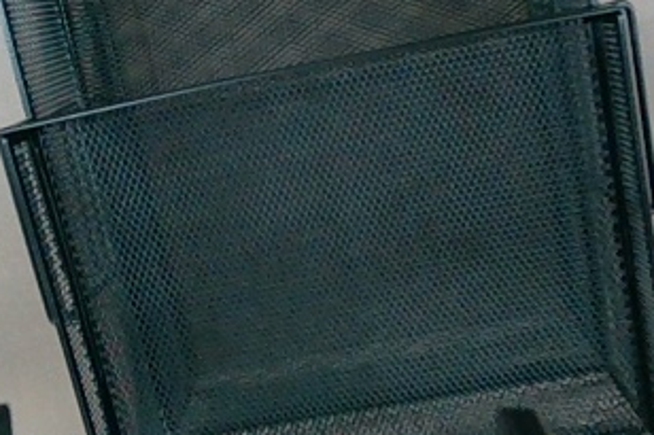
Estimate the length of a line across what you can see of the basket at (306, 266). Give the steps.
Real span ≈ 25.0 cm
Opposite edges: (65, 345), (649, 238)
Span in the image = √((649 − 65)² + (345 − 238)²) = 594 px
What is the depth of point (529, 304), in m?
0.481
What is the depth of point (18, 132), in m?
0.330
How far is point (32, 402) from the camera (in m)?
0.509
